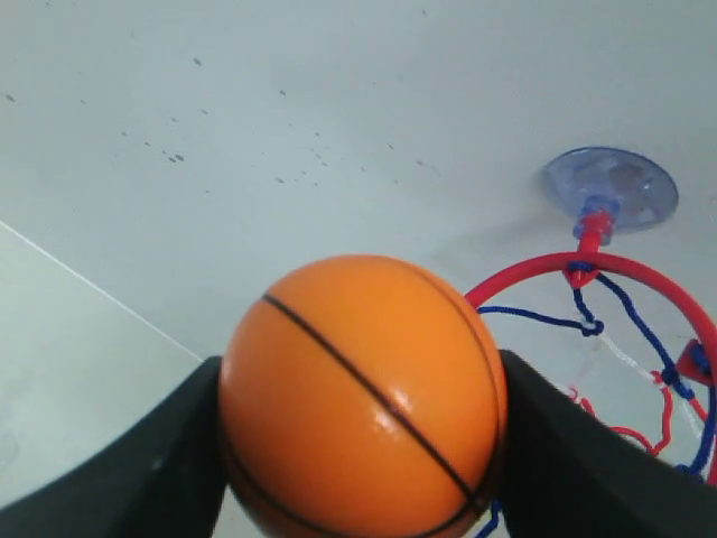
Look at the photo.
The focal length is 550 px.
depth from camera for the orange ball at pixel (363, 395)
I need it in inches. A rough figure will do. That's 4 in.
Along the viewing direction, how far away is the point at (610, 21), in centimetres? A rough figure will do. Depth: 14 cm.
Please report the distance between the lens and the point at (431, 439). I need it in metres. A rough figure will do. That's 0.09 m.
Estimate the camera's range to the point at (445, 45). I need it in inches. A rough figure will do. Maybe 6 in.
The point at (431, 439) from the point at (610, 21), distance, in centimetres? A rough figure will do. Roughly 11 cm in a straight line.
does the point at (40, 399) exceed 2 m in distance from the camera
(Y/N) N
